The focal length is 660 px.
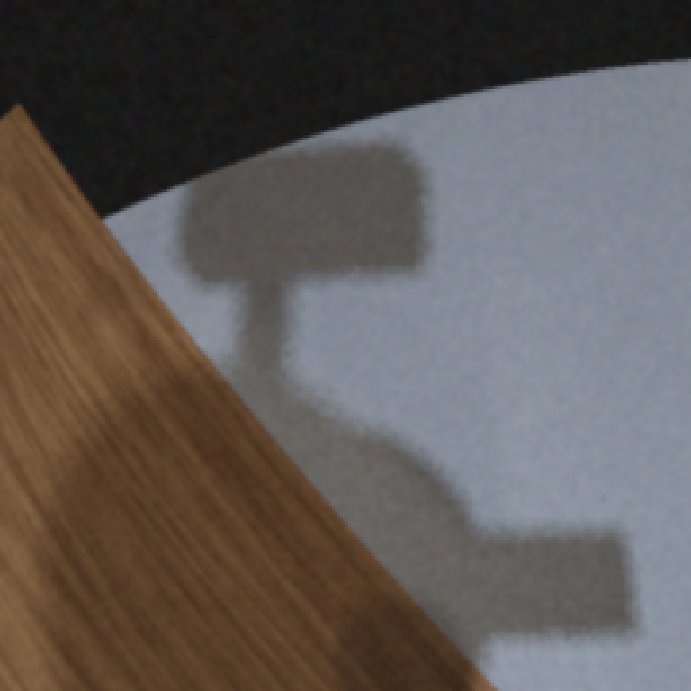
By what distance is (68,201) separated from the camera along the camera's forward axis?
0.232 metres

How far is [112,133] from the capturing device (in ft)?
4.747

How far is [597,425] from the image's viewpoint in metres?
0.163

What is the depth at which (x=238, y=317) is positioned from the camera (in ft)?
0.645

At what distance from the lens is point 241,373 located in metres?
0.189

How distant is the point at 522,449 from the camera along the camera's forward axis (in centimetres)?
16.5

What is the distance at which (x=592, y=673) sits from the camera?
13.8 centimetres

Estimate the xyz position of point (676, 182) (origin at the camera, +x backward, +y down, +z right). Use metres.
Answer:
(-0.191, -0.057, 0.101)

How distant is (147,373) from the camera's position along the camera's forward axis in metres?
0.195

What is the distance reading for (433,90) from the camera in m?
1.315

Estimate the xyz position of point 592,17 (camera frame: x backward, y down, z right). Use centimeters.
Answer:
(-135.7, -79.2, 51.0)
